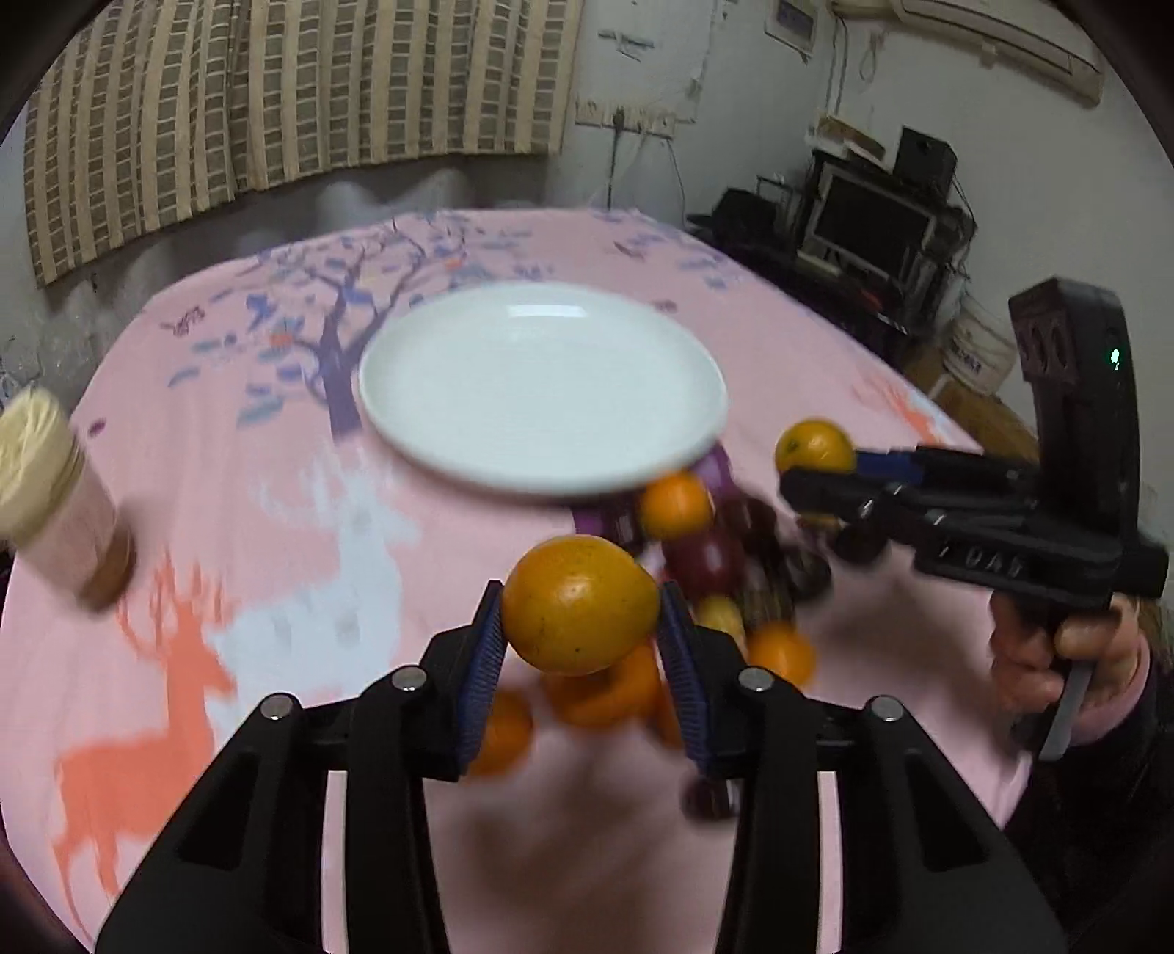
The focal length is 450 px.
toward the white plate at (543,390), the camera-relative depth direction for the orange at (580,605): farther
In image terms, the vertical direction the white plate at (543,390) must move to reach the orange at (580,605) is down.
